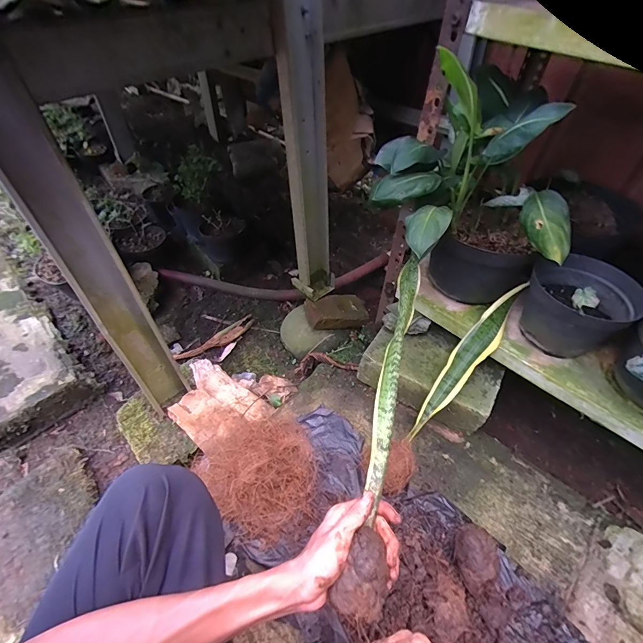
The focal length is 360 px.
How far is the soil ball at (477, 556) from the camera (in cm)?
52.3
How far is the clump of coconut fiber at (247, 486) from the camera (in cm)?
61.5
